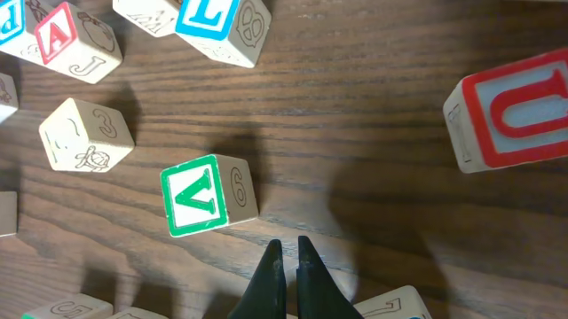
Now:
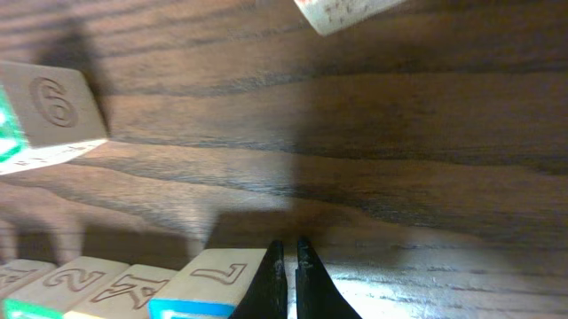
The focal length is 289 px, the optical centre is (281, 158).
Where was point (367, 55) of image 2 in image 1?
[499, 194]
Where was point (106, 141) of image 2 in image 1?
[255, 218]
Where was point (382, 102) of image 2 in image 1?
[509, 231]
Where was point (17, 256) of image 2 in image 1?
[133, 303]
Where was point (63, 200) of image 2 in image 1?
[197, 261]
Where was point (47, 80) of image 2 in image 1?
[236, 168]
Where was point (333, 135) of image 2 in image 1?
[464, 249]
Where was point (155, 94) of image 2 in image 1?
[310, 190]
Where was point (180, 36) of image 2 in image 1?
[341, 153]
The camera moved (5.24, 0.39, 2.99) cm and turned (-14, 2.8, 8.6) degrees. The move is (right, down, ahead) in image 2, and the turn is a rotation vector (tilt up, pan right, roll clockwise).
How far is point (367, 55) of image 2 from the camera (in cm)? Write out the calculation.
Match in image 1: (499, 194)
Lens distortion: small
With the camera's turn undone = (499, 194) rotated by (14, -2.8, -8.6) degrees = (478, 92)
Parallax in x = 478 - 367 = 111 px
Pixels from centre = 478 - 281 = 197 px
Depth = (focal length * move right - pixels from centre * move ahead) / parallax = (289 * 5.24 - 197 * 2.99) / 111 = (1514.36 - 589.03) / 111 = 925.33 / 111 = 8.3 cm
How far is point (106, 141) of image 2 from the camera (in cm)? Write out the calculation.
Match in image 1: (255, 218)
Lens distortion: small
With the camera's turn undone = (255, 218) rotated by (14, -2.8, -8.6) degrees = (245, 151)
Parallax in x = 245 - 106 = 139 px
Pixels from centre = 245 - 281 = -36 px
Depth = (focal length * move right - pixels from centre * move ahead) / parallax = (289 * 5.24 - (-36) * 2.99) / 139 = (1514.36 - (-107.64)) / 139 = 1622 / 139 = 11.7 cm
